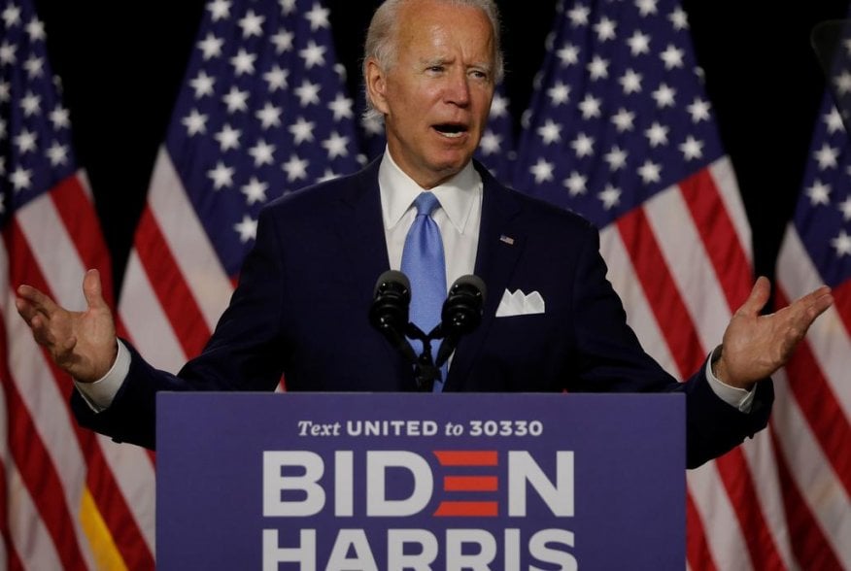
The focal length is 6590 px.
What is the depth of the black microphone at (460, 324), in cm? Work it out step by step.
Edge pixels: (465, 274), (446, 364)
Physical size across the view ≈ 11.9 cm
Size in the image = √((465 − 446)² + (364 − 274)²) = 92 px
Depth = focal length × physical size / size in the image = 6590 × 11.9 / 92 = 852.4 cm
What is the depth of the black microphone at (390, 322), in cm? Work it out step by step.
Edge pixels: (398, 271), (407, 362)
Physical size across the view ≈ 12.0 cm
Size in the image = √((407 − 398)² + (362 − 271)²) = 91 px
Depth = focal length × physical size / size in the image = 6590 × 12.0 / 91 = 869.0 cm
